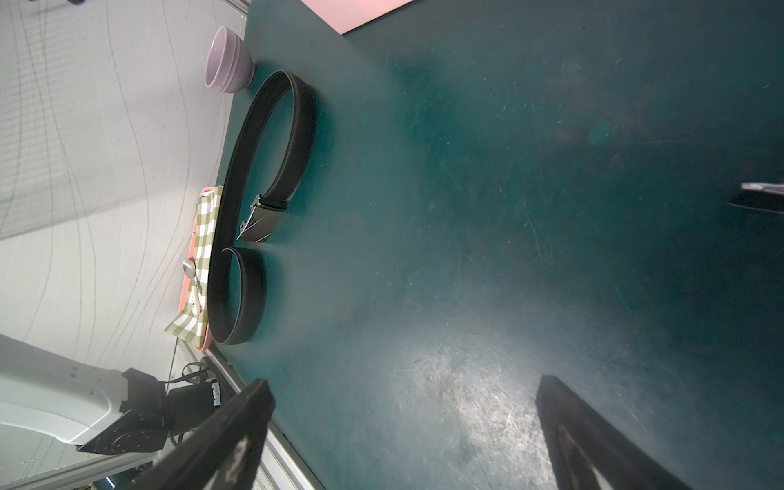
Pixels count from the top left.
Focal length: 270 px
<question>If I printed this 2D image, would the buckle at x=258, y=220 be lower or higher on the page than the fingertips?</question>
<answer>higher</answer>
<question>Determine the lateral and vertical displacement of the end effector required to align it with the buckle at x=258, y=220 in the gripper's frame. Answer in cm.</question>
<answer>left by 21.3 cm / down by 7.2 cm</answer>
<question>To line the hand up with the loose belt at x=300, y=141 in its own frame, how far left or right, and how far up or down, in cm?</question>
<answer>left by 13.7 cm / up by 3.3 cm</answer>
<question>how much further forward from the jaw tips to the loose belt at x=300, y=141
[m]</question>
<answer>0.334 m</answer>
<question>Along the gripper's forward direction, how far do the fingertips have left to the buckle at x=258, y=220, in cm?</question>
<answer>32.0 cm</answer>
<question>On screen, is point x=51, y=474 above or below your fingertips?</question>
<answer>below</answer>
